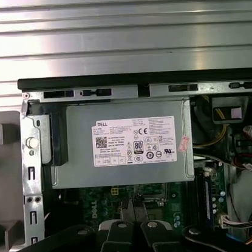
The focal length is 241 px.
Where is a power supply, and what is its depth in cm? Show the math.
Position in the image: (129, 143)
Edge pixels: (119, 101), (123, 184)
Size in the image = √((123 - 119)² + (184 - 101)²) = 83 px
Actual size ≈ 7.7 cm
Distance = focal length × actual size / size in the image = 241 × 7.7 / 83 = 22.4 cm
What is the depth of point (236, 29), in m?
0.39
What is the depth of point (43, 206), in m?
0.21
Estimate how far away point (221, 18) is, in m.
0.39
